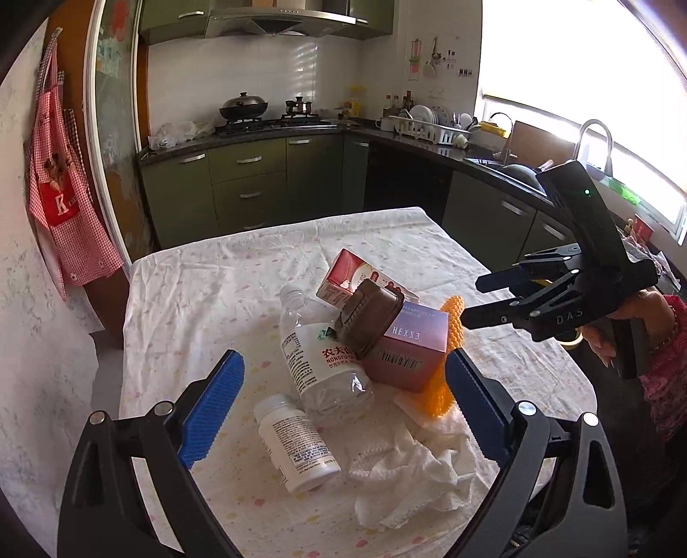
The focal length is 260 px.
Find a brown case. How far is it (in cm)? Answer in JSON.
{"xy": [369, 318], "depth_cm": 21.2}
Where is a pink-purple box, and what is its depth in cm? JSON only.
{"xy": [408, 348], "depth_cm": 21.7}
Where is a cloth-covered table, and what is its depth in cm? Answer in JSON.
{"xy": [206, 301], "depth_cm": 34.4}
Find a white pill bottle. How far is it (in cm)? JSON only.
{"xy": [296, 447], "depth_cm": 16.9}
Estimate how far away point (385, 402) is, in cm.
24.6
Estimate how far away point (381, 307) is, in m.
0.212
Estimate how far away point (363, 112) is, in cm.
188.0
